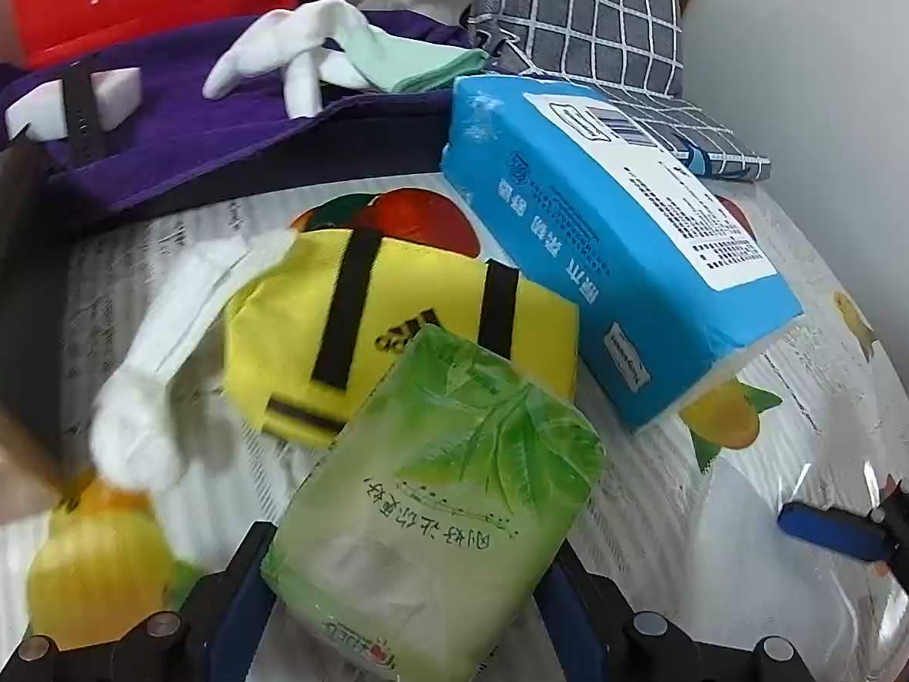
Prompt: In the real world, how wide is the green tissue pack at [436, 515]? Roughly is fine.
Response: About 5 centimeters across.

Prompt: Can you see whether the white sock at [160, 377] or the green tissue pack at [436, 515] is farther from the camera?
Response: The white sock lies farther out.

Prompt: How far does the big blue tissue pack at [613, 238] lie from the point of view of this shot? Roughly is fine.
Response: About 13 centimeters.

